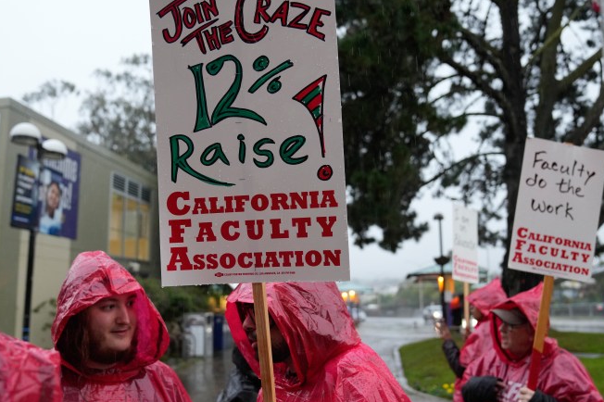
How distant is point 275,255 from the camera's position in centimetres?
201

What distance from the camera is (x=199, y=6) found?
2.14m

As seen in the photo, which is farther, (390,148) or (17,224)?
(390,148)

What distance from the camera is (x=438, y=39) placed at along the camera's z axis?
12508 mm

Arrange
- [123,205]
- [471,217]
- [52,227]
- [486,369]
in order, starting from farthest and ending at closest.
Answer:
[123,205] → [52,227] → [471,217] → [486,369]

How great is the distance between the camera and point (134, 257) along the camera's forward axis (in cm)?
2547

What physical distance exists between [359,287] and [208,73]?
4076cm

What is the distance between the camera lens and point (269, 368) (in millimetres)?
1966

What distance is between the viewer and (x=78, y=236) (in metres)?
21.4

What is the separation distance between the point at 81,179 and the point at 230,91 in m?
21.0

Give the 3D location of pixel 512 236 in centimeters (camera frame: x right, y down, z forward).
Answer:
(133, 22, 400)

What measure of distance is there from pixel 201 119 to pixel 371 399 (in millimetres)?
1066

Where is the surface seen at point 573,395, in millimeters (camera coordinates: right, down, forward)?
(1495, 1067, 3460)

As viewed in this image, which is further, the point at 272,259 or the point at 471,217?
the point at 471,217

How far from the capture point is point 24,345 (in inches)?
43.0

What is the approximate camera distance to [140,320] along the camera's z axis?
2743mm

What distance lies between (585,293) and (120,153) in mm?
46281

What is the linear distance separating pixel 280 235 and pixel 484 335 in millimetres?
3657

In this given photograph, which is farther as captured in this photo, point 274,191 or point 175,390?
point 175,390

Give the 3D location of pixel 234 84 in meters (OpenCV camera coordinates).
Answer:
(-0.22, -0.38, 2.09)

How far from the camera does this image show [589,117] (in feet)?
51.9

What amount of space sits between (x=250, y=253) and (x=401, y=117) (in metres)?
11.6

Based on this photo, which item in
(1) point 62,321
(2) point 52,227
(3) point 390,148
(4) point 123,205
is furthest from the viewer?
(4) point 123,205
